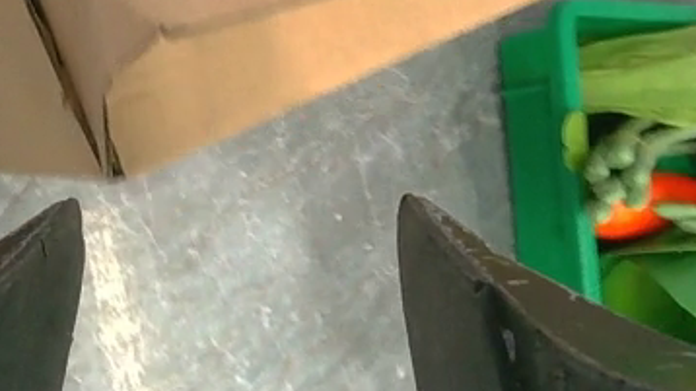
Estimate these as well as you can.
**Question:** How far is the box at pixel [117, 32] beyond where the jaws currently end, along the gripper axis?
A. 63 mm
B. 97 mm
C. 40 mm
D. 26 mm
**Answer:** D. 26 mm

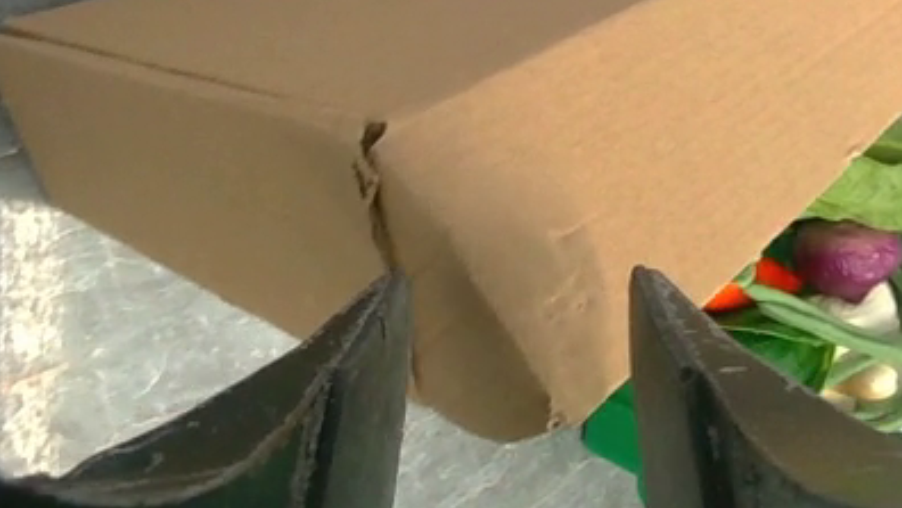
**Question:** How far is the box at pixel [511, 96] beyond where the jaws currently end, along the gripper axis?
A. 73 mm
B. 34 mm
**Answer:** B. 34 mm

